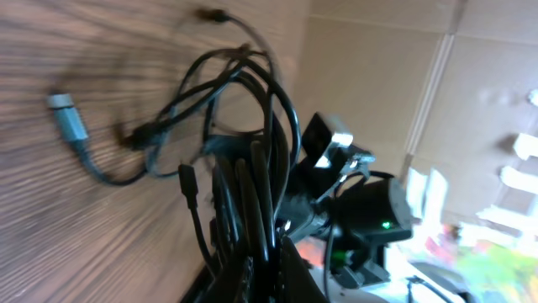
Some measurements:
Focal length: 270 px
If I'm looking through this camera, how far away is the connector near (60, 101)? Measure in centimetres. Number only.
15.2
